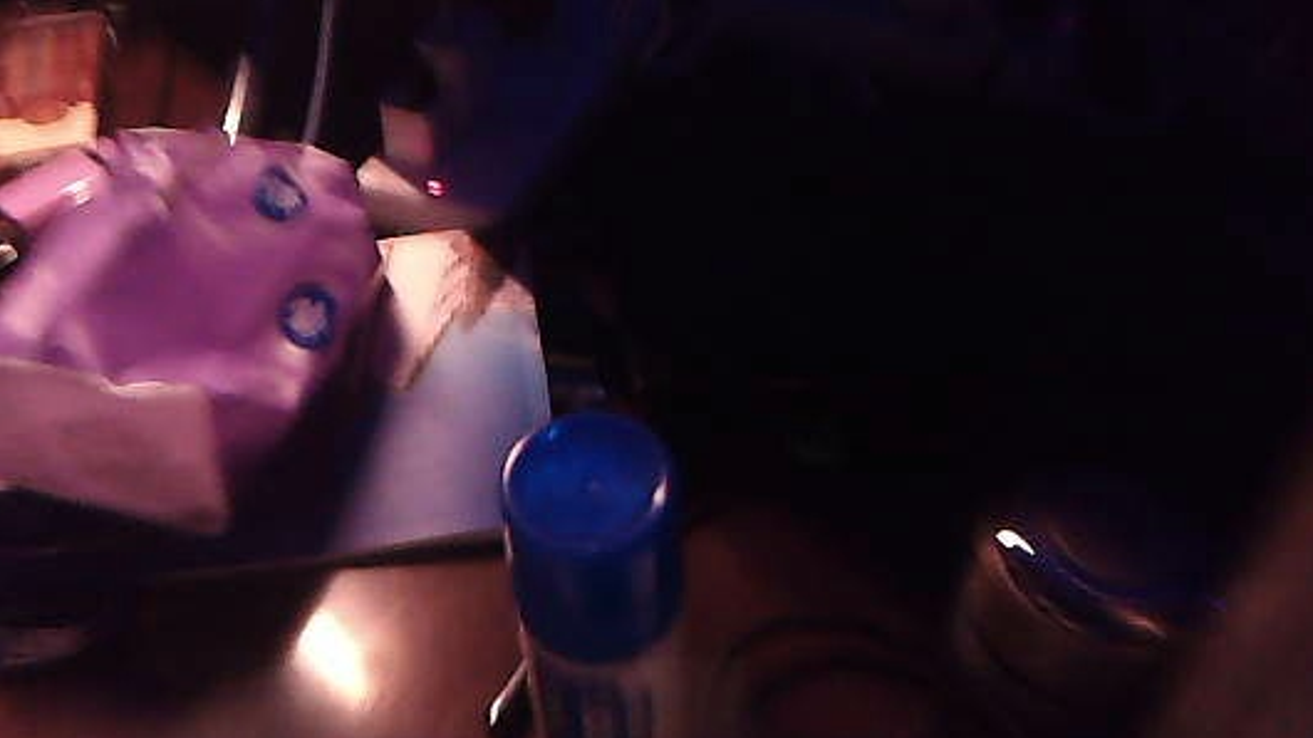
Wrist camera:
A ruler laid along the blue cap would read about 51 mm.
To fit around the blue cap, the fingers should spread 34 mm.
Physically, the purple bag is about 148 mm in length.
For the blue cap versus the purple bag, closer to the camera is the blue cap.
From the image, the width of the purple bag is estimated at 105 mm.
